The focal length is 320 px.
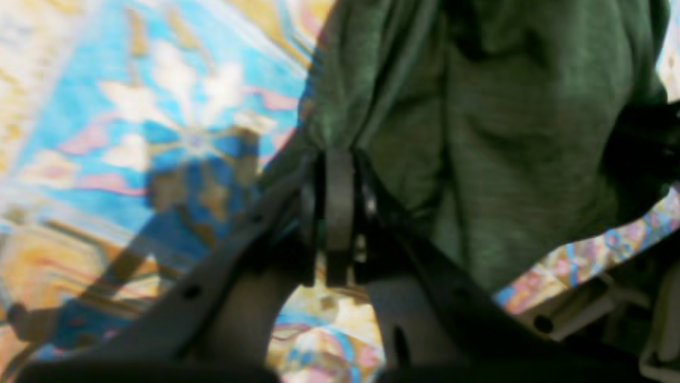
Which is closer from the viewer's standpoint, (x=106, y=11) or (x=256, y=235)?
(x=256, y=235)

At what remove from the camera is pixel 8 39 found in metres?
0.10

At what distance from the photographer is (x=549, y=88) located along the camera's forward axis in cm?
14.6

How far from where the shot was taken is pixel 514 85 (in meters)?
0.15

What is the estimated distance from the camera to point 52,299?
4.59 inches

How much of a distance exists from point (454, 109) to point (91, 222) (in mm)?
153

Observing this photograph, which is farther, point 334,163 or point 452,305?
point 334,163

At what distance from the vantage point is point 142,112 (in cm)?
11.4

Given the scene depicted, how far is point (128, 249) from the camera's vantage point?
12.2 centimetres

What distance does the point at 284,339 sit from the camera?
0.510ft

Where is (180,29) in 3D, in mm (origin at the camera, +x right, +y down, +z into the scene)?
(-57, -58, 113)

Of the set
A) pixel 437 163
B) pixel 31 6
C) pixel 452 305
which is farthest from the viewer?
pixel 437 163

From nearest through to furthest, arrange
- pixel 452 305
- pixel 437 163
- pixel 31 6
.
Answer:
1. pixel 452 305
2. pixel 31 6
3. pixel 437 163

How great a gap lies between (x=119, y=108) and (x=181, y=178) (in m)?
0.03

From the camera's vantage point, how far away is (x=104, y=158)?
0.371ft

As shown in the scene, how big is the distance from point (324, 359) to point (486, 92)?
0.495 feet

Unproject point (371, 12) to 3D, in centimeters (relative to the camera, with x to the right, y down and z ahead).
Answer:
(1.2, -7.0, 12.7)

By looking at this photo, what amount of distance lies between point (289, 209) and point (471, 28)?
0.12 m

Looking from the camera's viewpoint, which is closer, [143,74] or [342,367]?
[143,74]

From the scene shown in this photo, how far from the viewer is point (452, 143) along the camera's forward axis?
0.15 m

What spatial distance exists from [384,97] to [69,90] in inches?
4.44

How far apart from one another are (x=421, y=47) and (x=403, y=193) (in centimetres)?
6.3

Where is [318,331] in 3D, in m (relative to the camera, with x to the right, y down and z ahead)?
(-0.011, 0.070, 0.162)
